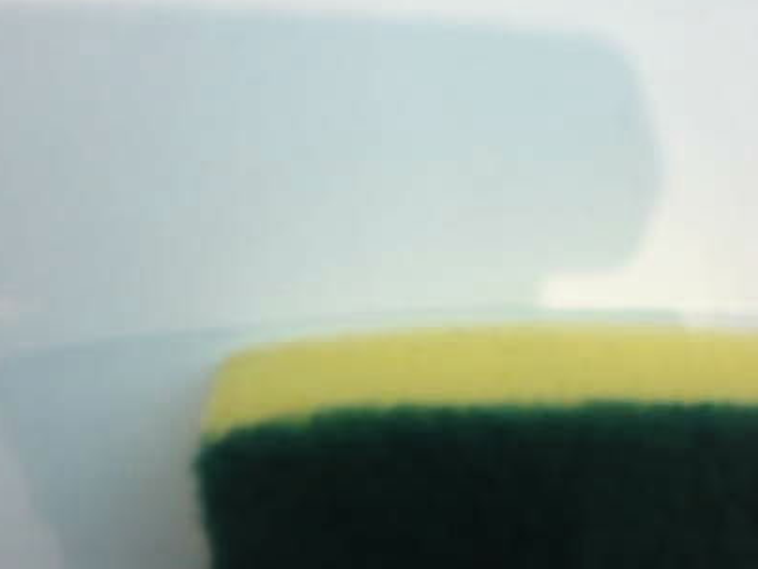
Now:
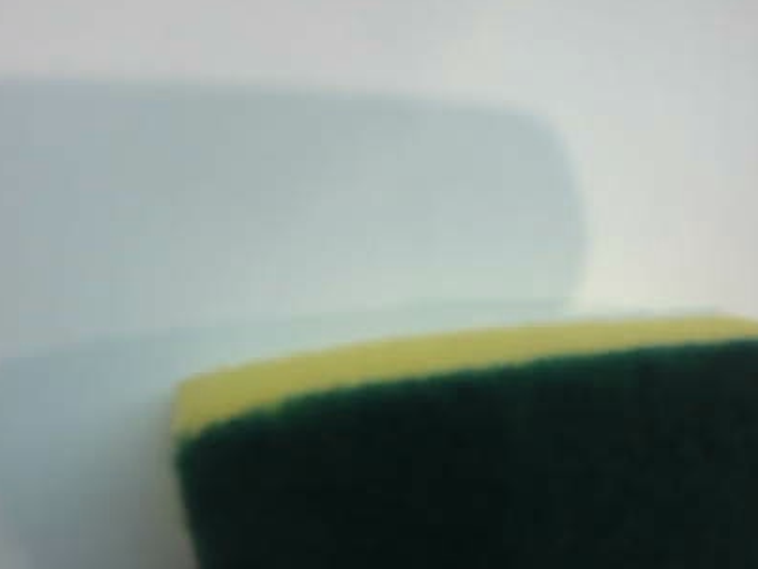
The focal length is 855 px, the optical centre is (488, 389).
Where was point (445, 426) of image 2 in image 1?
moved
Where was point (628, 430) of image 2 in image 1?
moved
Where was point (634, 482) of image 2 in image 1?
moved
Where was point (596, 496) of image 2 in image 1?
moved
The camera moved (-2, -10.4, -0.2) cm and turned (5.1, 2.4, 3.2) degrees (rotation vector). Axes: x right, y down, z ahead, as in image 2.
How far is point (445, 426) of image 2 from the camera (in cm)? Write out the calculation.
In image 1: it moved, so can't triangulate
Depth ≈ 7.6 cm
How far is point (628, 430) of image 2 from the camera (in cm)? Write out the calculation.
In image 1: it moved, so can't triangulate
Depth ≈ 8.2 cm
